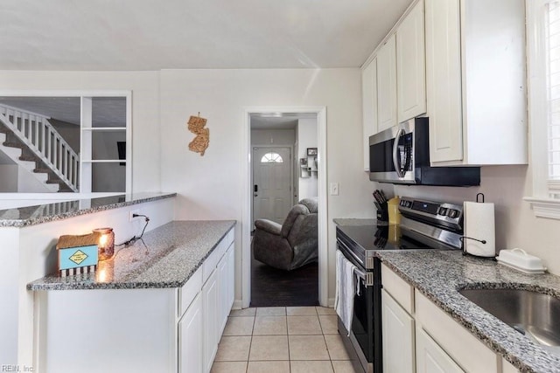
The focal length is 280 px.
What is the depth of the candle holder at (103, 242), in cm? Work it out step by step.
Opposite edges: (102, 227), (109, 259)
Real span ≈ 16.8 cm
Span in the image = √((109 - 102)² + (259 - 227)²) = 33 px
Depth = focal length · real span / span in the image = 280 · 16.8 / 33 = 142.5 cm
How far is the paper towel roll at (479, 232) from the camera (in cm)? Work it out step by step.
Opposite edges: (479, 202), (479, 256)
Real span ≈ 27.5 cm
Span in the image = 256 - 202 = 54 px
Depth = focal length · real span / span in the image = 280 · 27.5 / 54 = 142.6 cm
